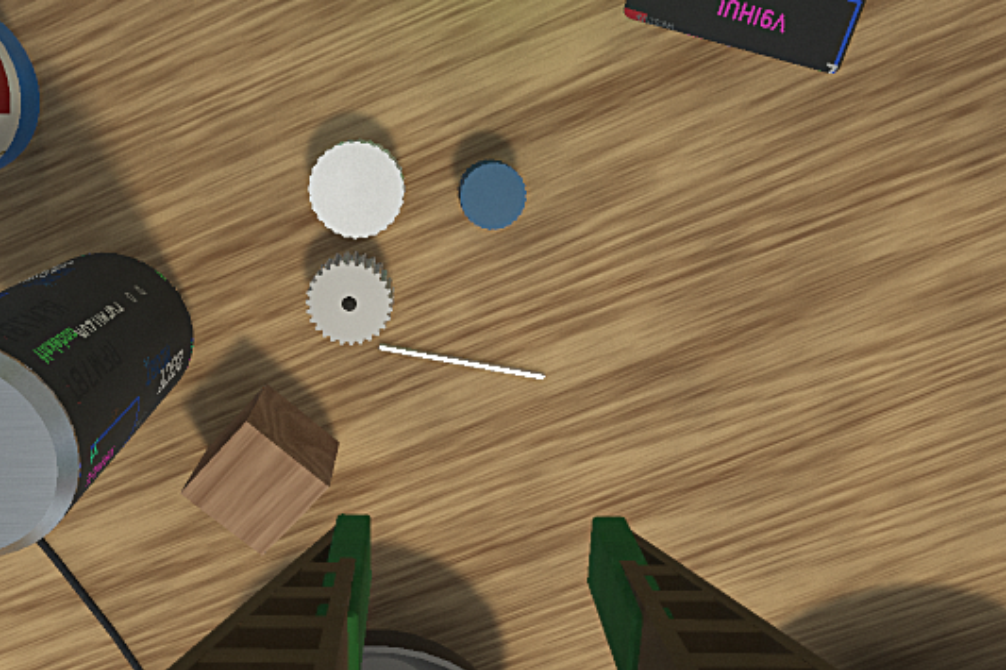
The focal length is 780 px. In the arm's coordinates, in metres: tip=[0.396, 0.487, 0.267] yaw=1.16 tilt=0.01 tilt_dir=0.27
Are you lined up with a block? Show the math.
Block: pixel (263, 470)
Where the gripper would land: (444, 283)
Offset right in the image ≈ -0.069 m
Offset up in the image ≈ -0.064 m
Image right, in the arm's axes = (cos(yaw), sin(yaw)) = (cos(1.16), sin(1.16)) = (0.399, 0.917)
Image up, in the arm's axes = (-sin(yaw), cos(yaw)) = (-0.917, 0.399)
Move = offset right × image right + offset up × image up = -0.069 × (0.399, 0.917) + (-0.064) × (-0.917, 0.399) = (0.031, -0.089) m
Target = tip + move = (0.396, 0.487) + (0.031, -0.089) = (0.427, 0.398) m
Distance to move = √(0.031² + (-0.089)²) = 0.094 m
Lined up (within 0.02 m)? 0.094 ≥ 0.02, so no
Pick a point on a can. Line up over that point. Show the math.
Can: pixel (10, 404)
Where the gripper would land: (444, 283)
Offset right in the image ≈ -0.116 m
Offset up in the image ≈ -0.005 m
Image right, in the arm's axes = (cos(yaw), sin(yaw)) = (cos(1.16), sin(1.16)) = (0.399, 0.917)
Image up, in the arm's axes = (-sin(yaw), cos(yaw)) = (-0.917, 0.399)
Move = offset right × image right + offset up × image up = -0.116 × (0.399, 0.917) + (-0.005) × (-0.917, 0.399) = (-0.042, -0.108) m
Target = tip + move = (0.396, 0.487) + (-0.042, -0.108) = (0.354, 0.379) m
Distance to move = √((-0.042)² + (-0.108)²) = 0.116 m
Lined up before the move (within 0.02 m)? 0.116 ≥ 0.02, so no
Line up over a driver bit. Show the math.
Driver bit: pixel (461, 361)
Where the gripper would land: (444, 283)
Offset right in the image ≈ 0.009 m
Offset up in the image ≈ -0.032 m
Image right, in the arm's axes = (cos(yaw), sin(yaw)) = (cos(1.16), sin(1.16)) = (0.399, 0.917)
Image up, in the arm's axes = (-sin(yaw), cos(yaw)) = (-0.917, 0.399)
Move = offset right × image right + offset up × image up = 0.009 × (0.399, 0.917) + (-0.032) × (-0.917, 0.399) = (0.033, -0.005) m
Target = tip + move = (0.396, 0.487) + (0.033, -0.005) = (0.429, 0.482) m
Distance to move = √(0.033² + (-0.005)²) = 0.033 m
Lined up before the move (within 0.02 m)? 0.033 ≥ 0.02, so no
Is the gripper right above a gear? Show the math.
Gear: pixel (348, 312)
Where the gripper would land: (444, 283)
Offset right in the image ≈ -0.037 m
Offset up in the image ≈ -0.007 m
Image right, in the arm's axes = (cos(yaw), sin(yaw)) = (cos(1.16), sin(1.16)) = (0.399, 0.917)
Image up, in the arm's axes = (-sin(yaw), cos(yaw)) = (-0.917, 0.399)
Move = offset right × image right + offset up × image up = -0.037 × (0.399, 0.917) + (-0.007) × (-0.917, 0.399) = (-0.008, -0.037) m
Target = tip + move = (0.396, 0.487) + (-0.008, -0.037) = (0.388, 0.450) m
Distance to move = √((-0.008)² + (-0.037)²) = 0.038 m
Lined up (within 0.02 m)? 0.038 ≥ 0.02, so no
